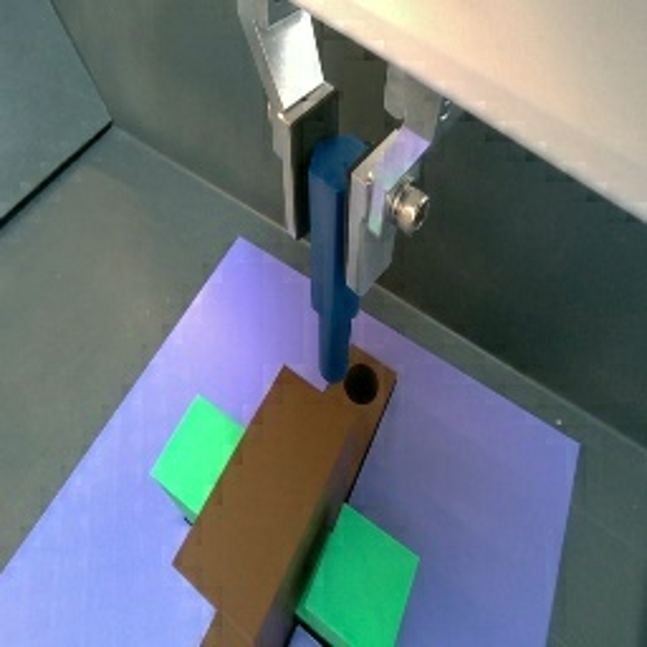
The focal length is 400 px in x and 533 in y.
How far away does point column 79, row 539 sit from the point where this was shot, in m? I'd say 0.193 meters.
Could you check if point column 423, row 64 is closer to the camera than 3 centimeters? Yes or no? No.
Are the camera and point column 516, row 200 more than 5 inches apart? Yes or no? Yes.
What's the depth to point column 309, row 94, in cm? About 12.7 centimeters from the camera.
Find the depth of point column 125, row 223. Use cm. It's about 36.1 centimeters away.
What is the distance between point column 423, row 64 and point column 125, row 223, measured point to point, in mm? Somewhere around 349 millimeters.
